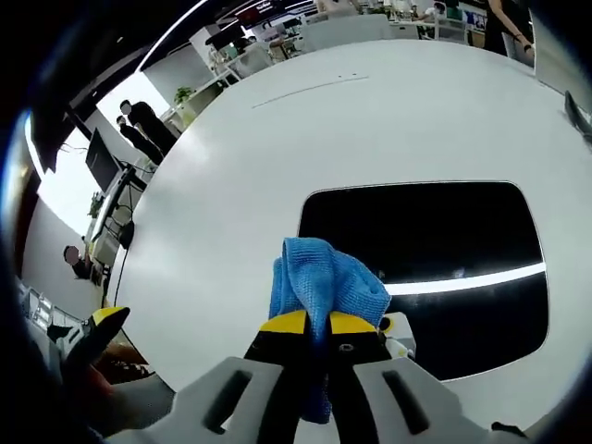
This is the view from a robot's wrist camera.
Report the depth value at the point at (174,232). about 27.7 centimeters
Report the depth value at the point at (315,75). about 42.0 centimeters
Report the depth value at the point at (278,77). about 55.1 centimeters
